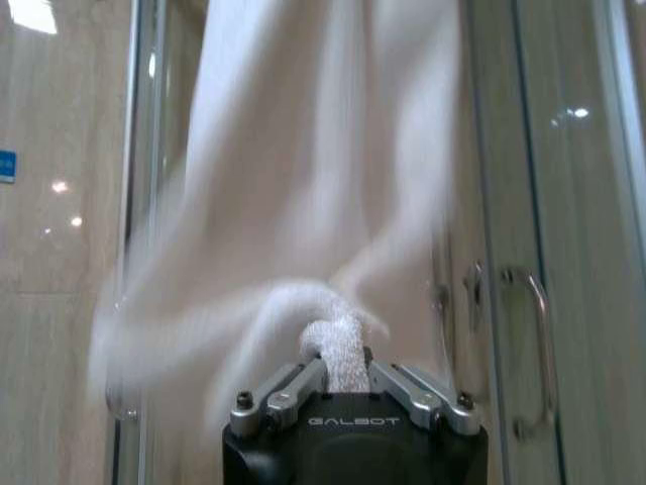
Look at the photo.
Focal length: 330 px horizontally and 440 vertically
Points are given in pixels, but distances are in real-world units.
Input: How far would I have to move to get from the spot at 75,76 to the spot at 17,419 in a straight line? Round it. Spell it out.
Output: Sixty centimetres
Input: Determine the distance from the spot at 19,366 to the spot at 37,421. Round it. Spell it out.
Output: Ten centimetres
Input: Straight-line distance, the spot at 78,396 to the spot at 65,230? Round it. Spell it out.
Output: Twenty-nine centimetres
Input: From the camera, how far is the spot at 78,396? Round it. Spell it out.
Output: Seventy-four centimetres
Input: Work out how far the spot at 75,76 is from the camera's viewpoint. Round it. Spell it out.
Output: Eighty centimetres
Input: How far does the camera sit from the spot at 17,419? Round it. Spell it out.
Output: Seventy centimetres
